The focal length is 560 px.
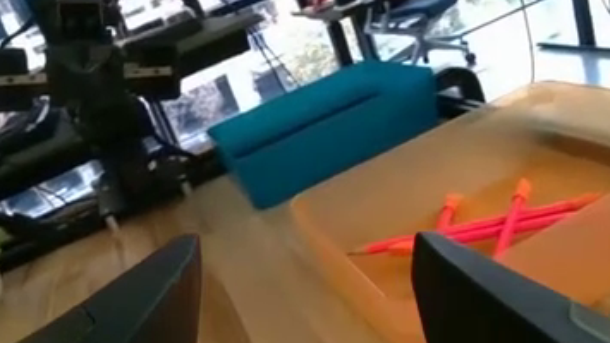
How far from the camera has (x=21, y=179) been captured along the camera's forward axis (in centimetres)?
102.8

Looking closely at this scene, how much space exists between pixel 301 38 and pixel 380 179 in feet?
10.322

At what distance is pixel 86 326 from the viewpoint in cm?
6.6

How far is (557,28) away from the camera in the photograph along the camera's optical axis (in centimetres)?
367.5

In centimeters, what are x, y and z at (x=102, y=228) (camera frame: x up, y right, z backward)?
(-7.8, -27.4, -73.3)

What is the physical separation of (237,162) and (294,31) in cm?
302.4

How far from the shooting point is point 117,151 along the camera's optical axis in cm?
72.3

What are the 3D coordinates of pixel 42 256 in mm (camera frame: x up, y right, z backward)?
(-113, -347, -711)

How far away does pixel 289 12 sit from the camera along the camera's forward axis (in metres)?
3.409

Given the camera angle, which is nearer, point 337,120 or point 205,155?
point 337,120

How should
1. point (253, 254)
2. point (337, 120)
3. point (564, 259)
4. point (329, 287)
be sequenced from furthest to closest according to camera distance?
point (337, 120) → point (253, 254) → point (329, 287) → point (564, 259)

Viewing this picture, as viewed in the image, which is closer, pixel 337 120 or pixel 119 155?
pixel 337 120

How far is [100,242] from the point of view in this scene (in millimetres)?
696

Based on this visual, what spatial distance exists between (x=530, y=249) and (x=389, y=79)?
1.593 ft

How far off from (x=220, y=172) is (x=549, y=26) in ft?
11.580

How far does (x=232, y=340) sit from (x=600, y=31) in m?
3.799

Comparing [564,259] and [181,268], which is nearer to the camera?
[181,268]

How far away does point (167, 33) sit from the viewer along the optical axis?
120.7cm

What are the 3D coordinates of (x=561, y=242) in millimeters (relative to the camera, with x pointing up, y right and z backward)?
(-38, 137, -310)

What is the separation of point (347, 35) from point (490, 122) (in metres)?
2.392

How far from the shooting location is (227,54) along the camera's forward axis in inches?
45.28

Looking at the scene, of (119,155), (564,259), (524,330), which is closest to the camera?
(524,330)

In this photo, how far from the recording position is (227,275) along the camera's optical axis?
513 millimetres
